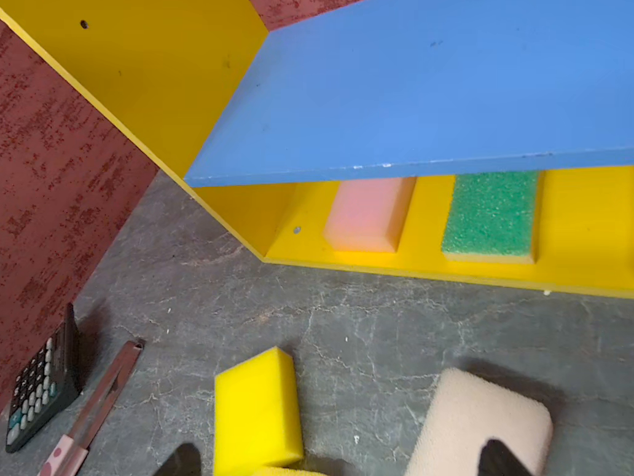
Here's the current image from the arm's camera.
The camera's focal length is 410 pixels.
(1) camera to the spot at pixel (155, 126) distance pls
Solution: ~36.3cm
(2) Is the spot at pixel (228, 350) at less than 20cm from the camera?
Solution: No
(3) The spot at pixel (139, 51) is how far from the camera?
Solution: ~35.0cm
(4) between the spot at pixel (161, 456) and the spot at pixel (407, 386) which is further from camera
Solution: The spot at pixel (161, 456)
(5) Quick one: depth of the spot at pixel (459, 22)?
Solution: ~29.8cm
